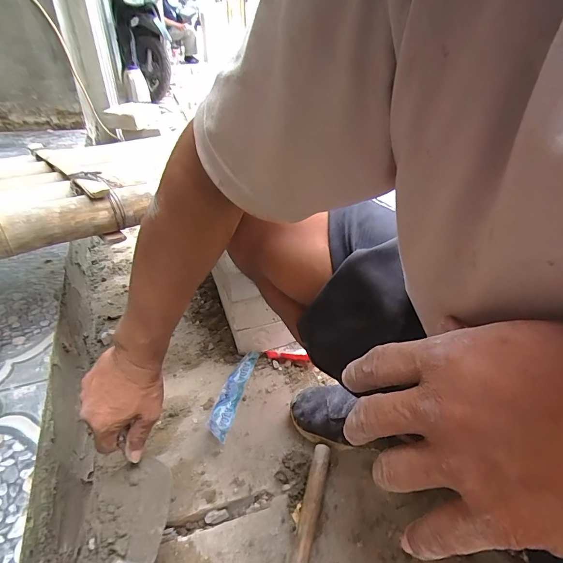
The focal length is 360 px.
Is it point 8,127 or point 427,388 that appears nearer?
point 427,388

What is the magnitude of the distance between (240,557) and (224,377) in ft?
0.979

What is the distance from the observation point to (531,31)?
0.459 feet

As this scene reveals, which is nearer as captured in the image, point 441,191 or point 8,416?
point 441,191

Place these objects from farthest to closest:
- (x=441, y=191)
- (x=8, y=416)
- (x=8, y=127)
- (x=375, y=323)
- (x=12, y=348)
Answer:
(x=8, y=127), (x=12, y=348), (x=8, y=416), (x=375, y=323), (x=441, y=191)

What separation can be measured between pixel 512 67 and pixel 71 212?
0.482 metres

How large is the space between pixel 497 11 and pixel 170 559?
0.620 metres

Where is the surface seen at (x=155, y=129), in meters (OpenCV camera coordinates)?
(-0.597, -0.724, 1.725)

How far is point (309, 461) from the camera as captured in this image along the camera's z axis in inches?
22.80

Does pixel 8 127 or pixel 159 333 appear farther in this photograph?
pixel 8 127

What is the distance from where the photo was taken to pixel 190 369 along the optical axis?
2.383ft

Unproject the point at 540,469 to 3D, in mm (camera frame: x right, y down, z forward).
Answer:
(91, 67, 128)

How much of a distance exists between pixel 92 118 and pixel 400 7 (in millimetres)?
1691

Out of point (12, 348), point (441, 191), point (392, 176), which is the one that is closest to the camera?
point (441, 191)

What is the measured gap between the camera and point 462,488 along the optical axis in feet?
0.495

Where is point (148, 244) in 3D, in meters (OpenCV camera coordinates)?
(-0.129, -0.036, 0.351)

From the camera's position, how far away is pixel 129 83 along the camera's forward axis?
94.62 inches

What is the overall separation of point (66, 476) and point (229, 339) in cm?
37.0

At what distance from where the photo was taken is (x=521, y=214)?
0.158 metres

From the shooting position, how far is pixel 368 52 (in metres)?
0.179

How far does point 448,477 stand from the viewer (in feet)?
0.511

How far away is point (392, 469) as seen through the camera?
18.4 cm

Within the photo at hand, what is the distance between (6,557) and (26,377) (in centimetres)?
21.3
